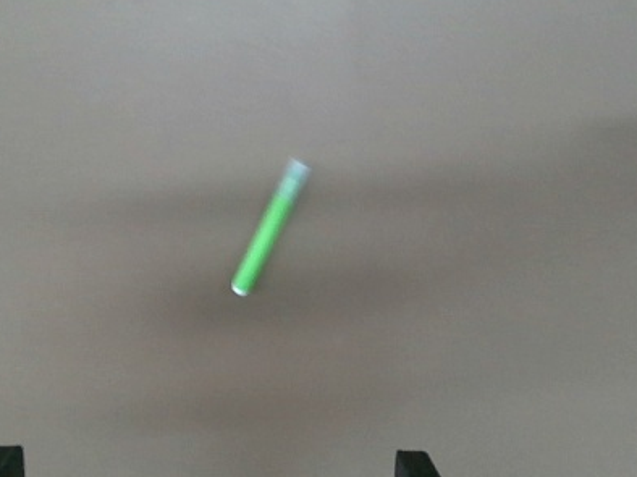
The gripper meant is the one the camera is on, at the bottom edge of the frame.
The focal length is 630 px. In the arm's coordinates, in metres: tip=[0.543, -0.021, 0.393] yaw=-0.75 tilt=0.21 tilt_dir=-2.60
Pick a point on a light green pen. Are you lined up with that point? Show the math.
Light green pen: pixel (296, 173)
Where the gripper would land: (266, 162)
Offset right in the image: about 0.026 m
Offset up in the image: about -0.009 m
Image right, in the arm's axes = (cos(yaw), sin(yaw)) = (cos(-0.75), sin(-0.75)) = (0.732, -0.682)
Image up, in the arm's axes = (-sin(yaw), cos(yaw)) = (0.682, 0.732)
Move = offset right * image right + offset up * image up = 0.026 * (0.732, -0.682) + (-0.009) * (0.682, 0.732) = (0.013, -0.024) m
Goal = tip + move = (0.543, -0.021) + (0.013, -0.024) = (0.556, -0.045) m
Length of the move = sqrt(0.013^2 + (-0.024)^2) = 0.027 m
Lined up (within 0.02 m)? 0.027 >= 0.02, so no
